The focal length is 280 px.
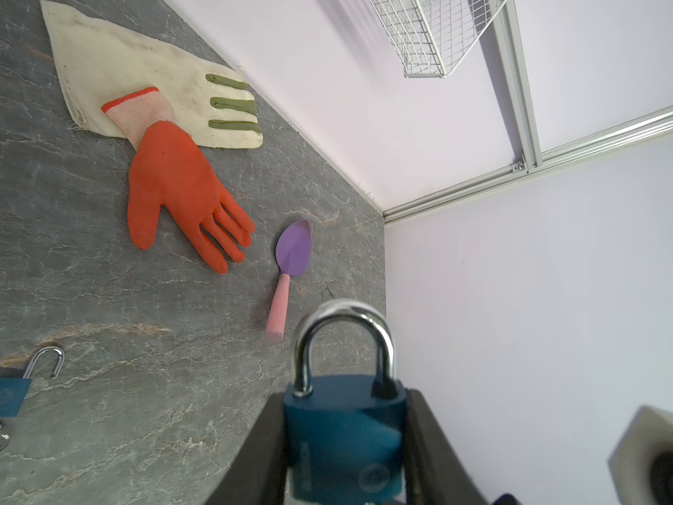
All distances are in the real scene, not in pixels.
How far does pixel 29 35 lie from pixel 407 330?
76.9 centimetres

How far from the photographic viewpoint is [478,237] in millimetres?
711

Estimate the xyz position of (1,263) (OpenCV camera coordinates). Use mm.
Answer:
(-268, 8, 230)

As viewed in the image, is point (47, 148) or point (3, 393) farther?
point (47, 148)

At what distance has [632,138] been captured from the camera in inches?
22.55

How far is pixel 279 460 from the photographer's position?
0.079 m

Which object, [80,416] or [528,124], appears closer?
[80,416]

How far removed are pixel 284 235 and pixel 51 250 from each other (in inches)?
11.03

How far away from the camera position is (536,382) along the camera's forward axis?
552 millimetres

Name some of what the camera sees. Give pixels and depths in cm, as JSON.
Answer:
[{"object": "blue lock", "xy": [345, 441], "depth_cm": 8.0}]

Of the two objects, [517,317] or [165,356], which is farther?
[517,317]

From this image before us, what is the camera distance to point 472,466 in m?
0.568

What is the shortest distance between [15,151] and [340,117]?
0.491 m

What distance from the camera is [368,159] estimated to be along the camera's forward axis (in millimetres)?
700

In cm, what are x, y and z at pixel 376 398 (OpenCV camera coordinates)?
(1.2, 4.0, 8.3)

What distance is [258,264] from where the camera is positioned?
433 millimetres

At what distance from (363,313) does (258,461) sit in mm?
42

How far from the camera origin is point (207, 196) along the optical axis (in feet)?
1.181
